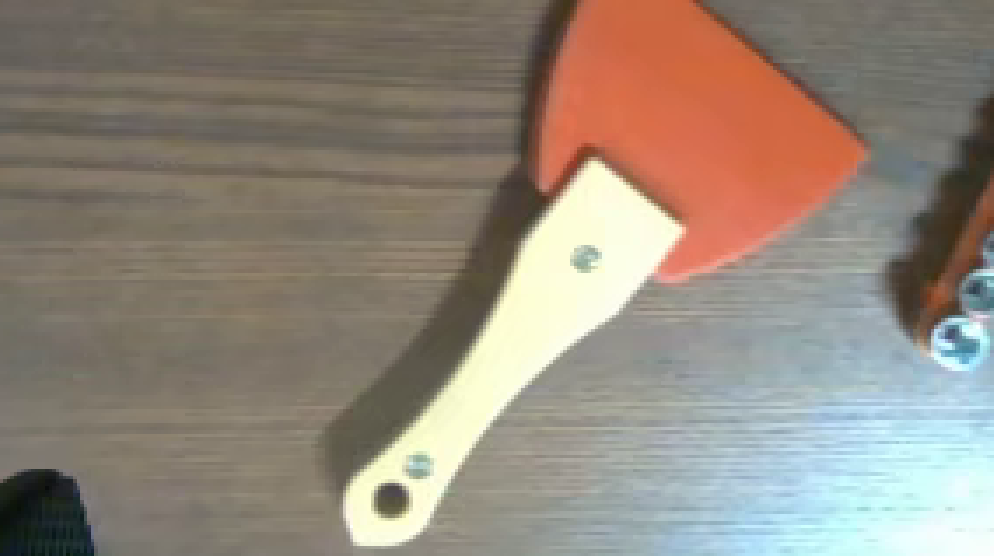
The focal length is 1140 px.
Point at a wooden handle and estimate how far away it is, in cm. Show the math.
Location: (600, 243)
Endpoints: (357, 542), (639, 190)
Apparent size = √((639 − 357)² + (542 − 190)²) = 451 px
Real size ≈ 12.8 cm
Depth = focal length × real size / apparent size = 1140 × 12.8 / 451 = 32.4 cm
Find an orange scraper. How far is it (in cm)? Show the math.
Location: (691, 152)
Endpoints: (348, 517), (746, 42)
Apparent size = √((746 − 348)² + (517 − 42)²) = 620 px
Real size ≈ 17.6 cm
Depth = focal length × real size / apparent size = 1140 × 17.6 / 620 = 32.4 cm
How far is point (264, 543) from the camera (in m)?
0.333
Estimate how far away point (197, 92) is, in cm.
32.3
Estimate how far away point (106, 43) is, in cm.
31.9
